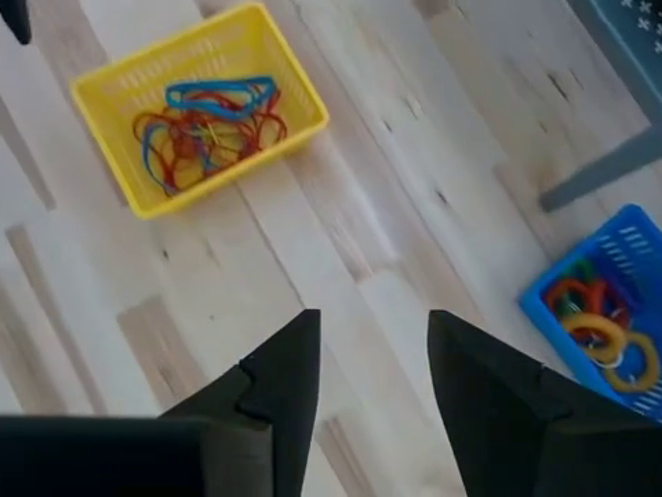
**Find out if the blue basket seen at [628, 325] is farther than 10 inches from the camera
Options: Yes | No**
Yes

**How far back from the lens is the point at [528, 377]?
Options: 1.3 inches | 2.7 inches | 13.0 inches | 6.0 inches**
2.7 inches

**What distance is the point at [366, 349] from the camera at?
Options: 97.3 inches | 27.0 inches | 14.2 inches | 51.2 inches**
14.2 inches

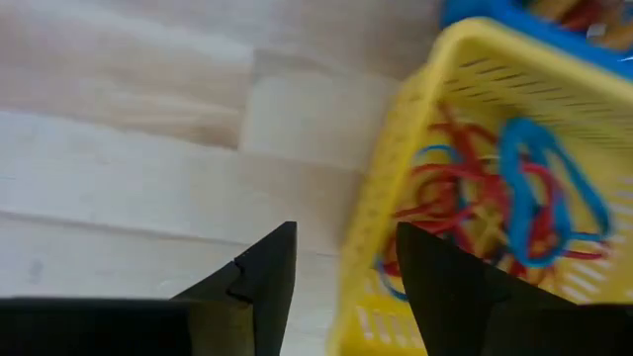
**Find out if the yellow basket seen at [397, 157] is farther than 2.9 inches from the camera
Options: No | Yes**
Yes

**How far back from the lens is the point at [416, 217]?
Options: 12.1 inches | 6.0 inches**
6.0 inches

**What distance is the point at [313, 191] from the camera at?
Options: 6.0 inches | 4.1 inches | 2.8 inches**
6.0 inches

